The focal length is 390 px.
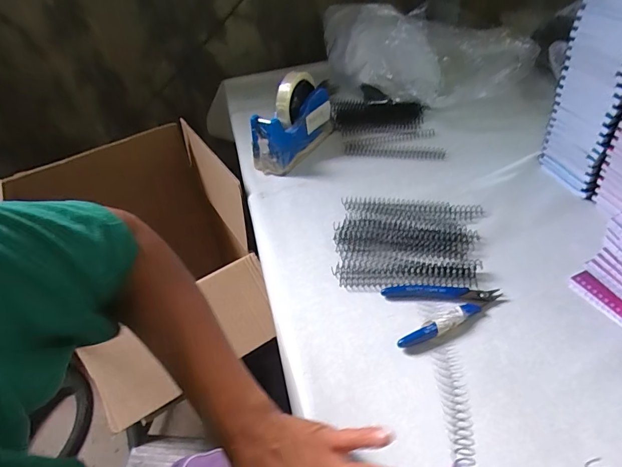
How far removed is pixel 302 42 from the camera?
101.3 cm

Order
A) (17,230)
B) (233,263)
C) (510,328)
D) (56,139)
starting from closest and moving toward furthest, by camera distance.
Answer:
(17,230), (510,328), (233,263), (56,139)

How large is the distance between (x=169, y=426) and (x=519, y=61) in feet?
4.039

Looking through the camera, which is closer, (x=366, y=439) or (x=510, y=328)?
(x=366, y=439)

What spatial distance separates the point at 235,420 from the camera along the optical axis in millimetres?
303

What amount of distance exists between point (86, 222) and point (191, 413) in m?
1.049

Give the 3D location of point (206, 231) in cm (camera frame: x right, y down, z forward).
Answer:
(-26.7, -0.6, 99.9)

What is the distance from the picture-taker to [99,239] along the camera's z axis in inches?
11.39

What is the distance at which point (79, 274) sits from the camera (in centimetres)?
26.0

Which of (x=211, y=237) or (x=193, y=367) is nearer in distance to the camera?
(x=193, y=367)

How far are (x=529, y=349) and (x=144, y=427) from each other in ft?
3.145

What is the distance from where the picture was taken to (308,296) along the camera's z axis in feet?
1.429

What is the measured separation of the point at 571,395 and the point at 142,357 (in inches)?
20.33

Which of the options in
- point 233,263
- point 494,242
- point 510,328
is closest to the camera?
point 510,328

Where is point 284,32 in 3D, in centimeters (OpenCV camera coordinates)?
(-6.9, -52.8, 102.9)

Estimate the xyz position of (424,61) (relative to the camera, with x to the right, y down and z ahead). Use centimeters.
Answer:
(19.9, -30.0, 68.4)

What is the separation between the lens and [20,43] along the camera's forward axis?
2.815 feet

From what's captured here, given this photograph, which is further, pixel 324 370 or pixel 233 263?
pixel 233 263

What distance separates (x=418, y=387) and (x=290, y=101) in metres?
0.450

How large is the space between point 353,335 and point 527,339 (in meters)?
0.166

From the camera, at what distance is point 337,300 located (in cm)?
42.7

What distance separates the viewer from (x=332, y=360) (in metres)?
0.375

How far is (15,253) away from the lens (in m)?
0.216
